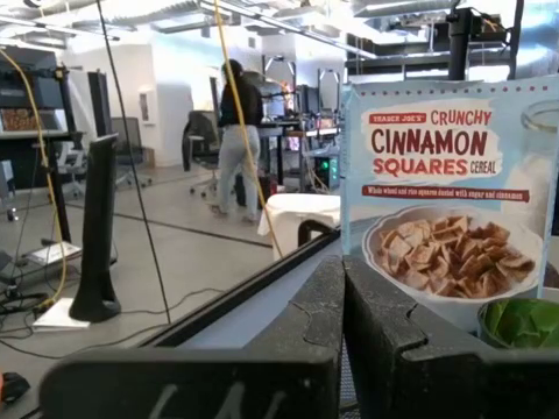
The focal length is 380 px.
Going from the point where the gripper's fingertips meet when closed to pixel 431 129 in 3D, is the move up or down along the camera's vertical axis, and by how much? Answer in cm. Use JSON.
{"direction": "up", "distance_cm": 10.1}

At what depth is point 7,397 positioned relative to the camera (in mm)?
1511

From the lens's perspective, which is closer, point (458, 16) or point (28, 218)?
point (458, 16)

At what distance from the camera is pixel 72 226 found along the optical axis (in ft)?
11.189

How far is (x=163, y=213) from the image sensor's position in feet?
13.739

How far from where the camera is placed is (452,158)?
0.370 m

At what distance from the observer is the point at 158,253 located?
3108 millimetres

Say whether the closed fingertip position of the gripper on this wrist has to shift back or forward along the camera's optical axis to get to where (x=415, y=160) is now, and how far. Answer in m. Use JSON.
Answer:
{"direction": "forward", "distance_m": 0.272}

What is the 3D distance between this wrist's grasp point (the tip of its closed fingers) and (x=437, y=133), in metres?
0.312

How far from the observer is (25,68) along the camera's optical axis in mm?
2287

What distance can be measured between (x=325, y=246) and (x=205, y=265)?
2.207m

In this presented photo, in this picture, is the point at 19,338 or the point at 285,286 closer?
the point at 285,286

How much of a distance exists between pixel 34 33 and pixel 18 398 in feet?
16.505

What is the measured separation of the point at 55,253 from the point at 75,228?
0.665 meters

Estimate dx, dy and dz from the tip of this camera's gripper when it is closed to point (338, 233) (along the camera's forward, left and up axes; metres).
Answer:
(0.676, -0.106, -0.030)

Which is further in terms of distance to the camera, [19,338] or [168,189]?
[168,189]

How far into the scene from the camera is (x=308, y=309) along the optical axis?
0.072 m

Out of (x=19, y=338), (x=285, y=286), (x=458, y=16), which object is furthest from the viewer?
(x=19, y=338)

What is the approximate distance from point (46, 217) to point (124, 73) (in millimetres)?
2654

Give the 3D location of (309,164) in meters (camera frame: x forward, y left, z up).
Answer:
(4.838, -0.391, 0.573)

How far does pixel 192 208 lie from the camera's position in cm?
438.1

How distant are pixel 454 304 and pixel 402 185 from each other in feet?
0.435

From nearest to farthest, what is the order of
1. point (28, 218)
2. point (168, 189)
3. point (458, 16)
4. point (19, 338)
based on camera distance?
point (458, 16)
point (19, 338)
point (28, 218)
point (168, 189)

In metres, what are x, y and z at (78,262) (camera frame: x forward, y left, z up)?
(2.702, 1.384, -0.368)

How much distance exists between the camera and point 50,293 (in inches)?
94.86

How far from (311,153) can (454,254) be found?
462.3 centimetres

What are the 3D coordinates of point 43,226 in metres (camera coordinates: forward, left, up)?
(3.672, 2.195, -0.160)
